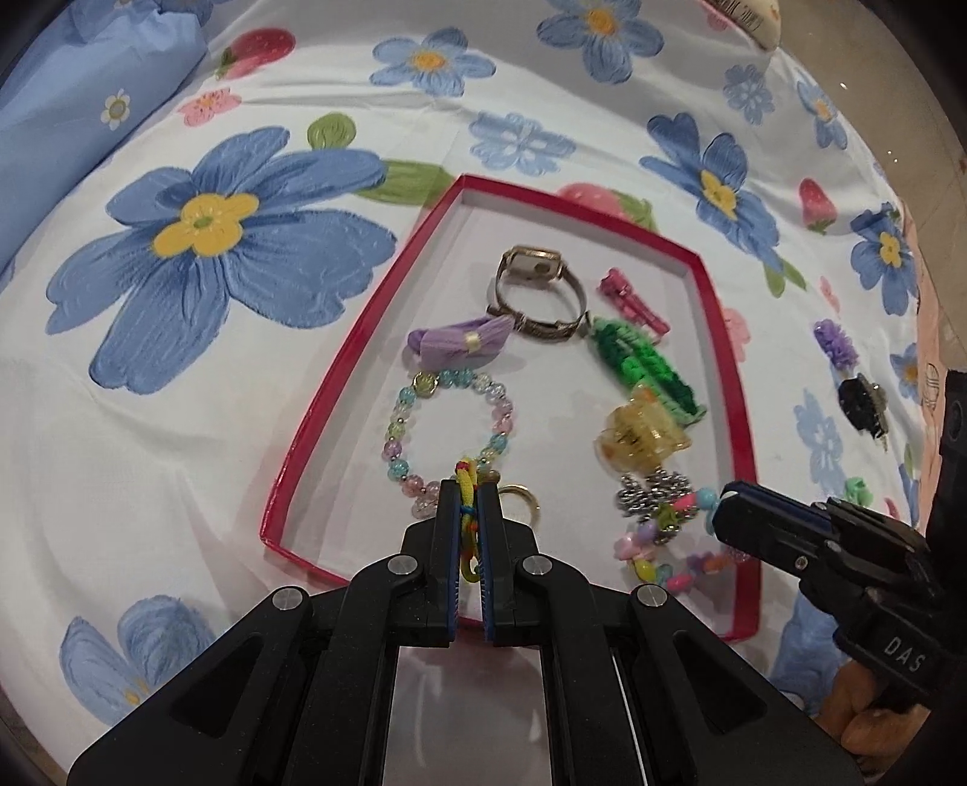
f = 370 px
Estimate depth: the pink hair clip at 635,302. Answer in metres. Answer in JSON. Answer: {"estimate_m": 0.229}
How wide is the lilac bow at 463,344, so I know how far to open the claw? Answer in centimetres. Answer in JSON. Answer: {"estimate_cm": 2.3}
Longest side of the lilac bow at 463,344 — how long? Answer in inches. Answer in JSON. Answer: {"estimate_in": 1.9}
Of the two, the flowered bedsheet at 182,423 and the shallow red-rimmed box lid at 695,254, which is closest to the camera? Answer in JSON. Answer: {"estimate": "flowered bedsheet"}
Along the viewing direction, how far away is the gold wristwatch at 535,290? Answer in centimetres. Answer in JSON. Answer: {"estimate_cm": 23.0}
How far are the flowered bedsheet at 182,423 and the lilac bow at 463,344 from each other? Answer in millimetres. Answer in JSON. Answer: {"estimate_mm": 138}
